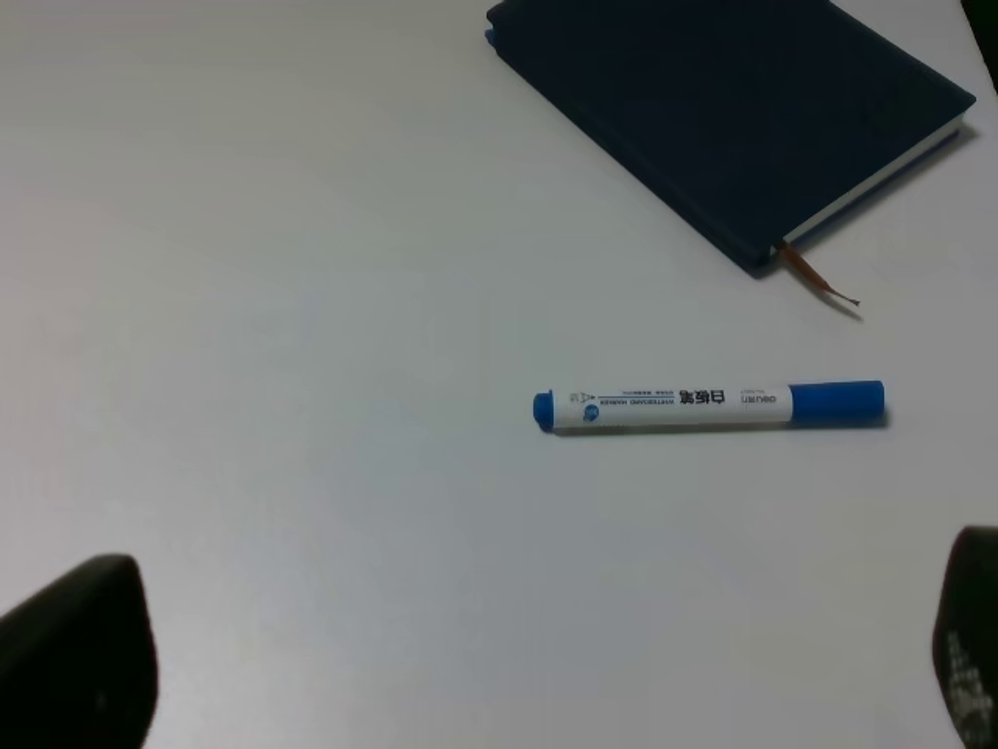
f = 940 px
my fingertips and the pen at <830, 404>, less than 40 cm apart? yes
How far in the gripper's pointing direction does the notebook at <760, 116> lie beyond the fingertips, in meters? 0.382 m
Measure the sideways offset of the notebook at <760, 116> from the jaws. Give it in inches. right by 4.9 in
